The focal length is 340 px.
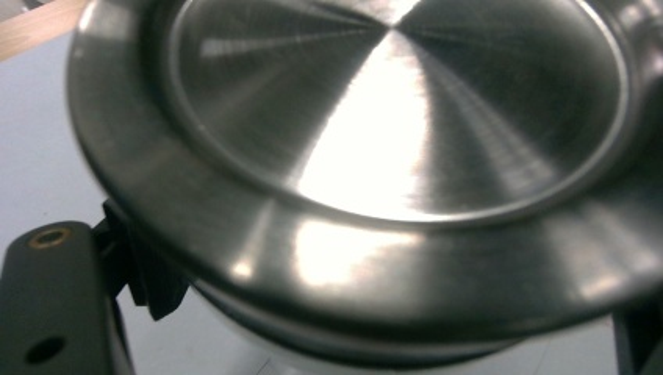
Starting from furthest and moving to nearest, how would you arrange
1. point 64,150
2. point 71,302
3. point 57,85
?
1. point 57,85
2. point 64,150
3. point 71,302

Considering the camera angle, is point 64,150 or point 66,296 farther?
point 64,150

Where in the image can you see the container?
(391, 141)

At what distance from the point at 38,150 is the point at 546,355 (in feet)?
0.981

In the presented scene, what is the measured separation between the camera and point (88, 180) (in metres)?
0.197

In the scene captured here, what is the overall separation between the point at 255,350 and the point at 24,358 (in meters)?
0.114

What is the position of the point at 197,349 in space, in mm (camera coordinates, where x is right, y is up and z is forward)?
(-59, -72, 149)

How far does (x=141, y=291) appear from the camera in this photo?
0.081m

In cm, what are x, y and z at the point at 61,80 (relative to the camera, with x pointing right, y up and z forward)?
(-19.7, 7.8, 24.5)

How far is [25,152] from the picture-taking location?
207mm

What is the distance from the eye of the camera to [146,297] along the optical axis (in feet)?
0.267

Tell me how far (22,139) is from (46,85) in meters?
0.053

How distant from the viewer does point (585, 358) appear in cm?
14.8

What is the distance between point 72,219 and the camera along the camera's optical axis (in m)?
0.183

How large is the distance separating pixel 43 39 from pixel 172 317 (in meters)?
0.299

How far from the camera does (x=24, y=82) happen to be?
9.56 inches

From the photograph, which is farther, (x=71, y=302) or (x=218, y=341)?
(x=218, y=341)

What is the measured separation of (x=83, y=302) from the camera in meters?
0.056
